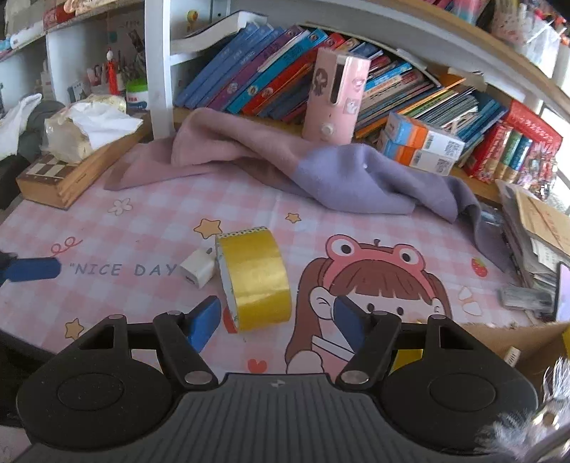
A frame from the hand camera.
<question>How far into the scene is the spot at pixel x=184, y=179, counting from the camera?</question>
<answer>That's 38.5 cm.</answer>
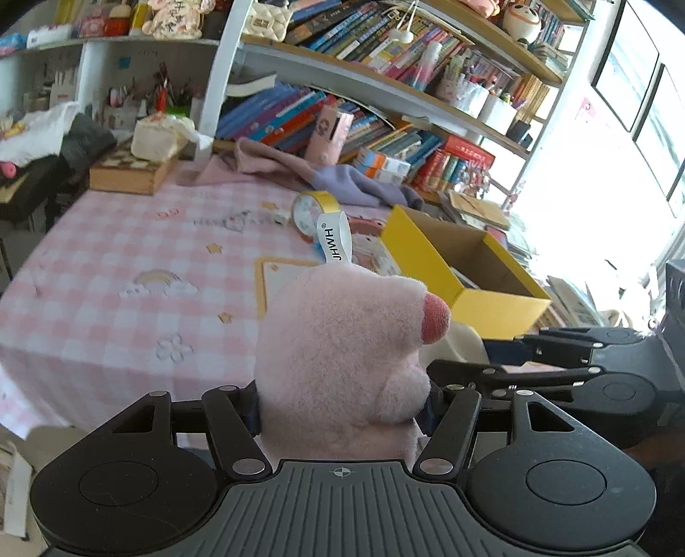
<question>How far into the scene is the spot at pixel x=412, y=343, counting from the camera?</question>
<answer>That's 10.1 cm.</answer>
